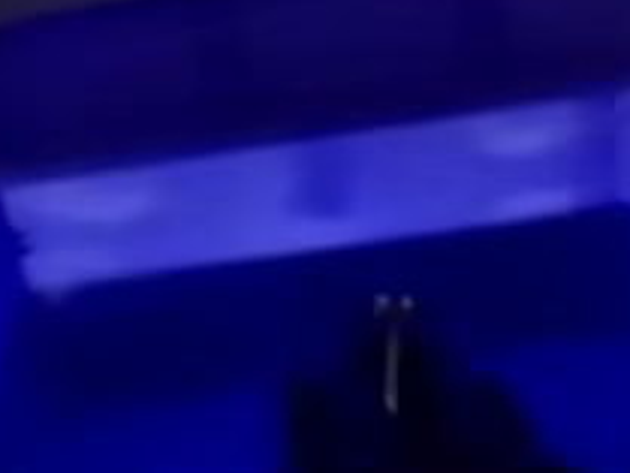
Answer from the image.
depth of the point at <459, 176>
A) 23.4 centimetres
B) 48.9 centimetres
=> A) 23.4 centimetres
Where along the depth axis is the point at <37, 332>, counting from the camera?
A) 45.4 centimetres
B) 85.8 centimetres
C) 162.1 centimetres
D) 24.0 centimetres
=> D) 24.0 centimetres
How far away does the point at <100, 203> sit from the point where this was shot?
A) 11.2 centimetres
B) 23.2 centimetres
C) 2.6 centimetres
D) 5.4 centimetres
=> B) 23.2 centimetres
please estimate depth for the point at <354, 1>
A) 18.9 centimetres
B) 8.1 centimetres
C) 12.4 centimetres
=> A) 18.9 centimetres
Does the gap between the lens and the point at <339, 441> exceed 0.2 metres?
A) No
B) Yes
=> A) No
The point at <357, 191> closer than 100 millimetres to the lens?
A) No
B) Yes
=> A) No
